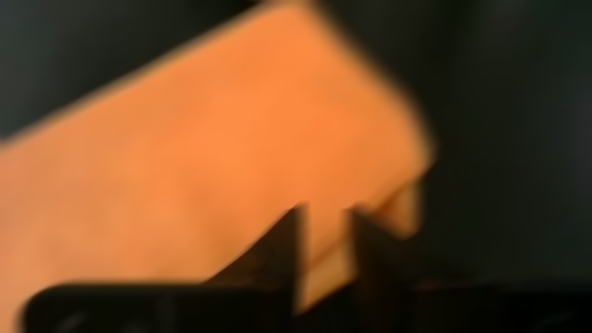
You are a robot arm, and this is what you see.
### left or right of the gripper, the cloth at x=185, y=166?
Left.

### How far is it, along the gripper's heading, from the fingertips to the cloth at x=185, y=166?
4.4 cm.

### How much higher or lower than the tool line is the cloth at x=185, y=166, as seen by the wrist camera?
0.5 cm up.

